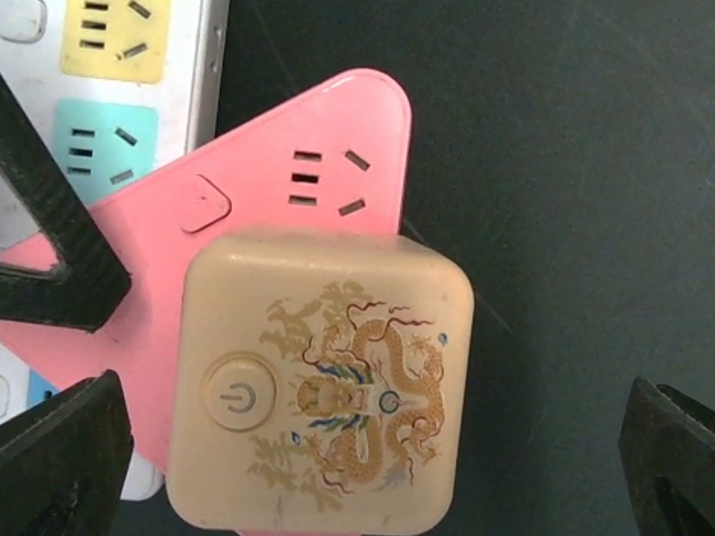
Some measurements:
**If a pointer landed on the socket at (117,15) when it was meant for the pink adapter at (318,164), which direction would correct it, left or right?**
right

**If you stood behind the lens, would the socket at (117,15) be on your right compared to the pink adapter at (318,164)?**
no

**Ranking the objects by how close they appear to the image's bottom edge, closest first, does the socket at (117,15) rank above the pink adapter at (318,164)?**
no

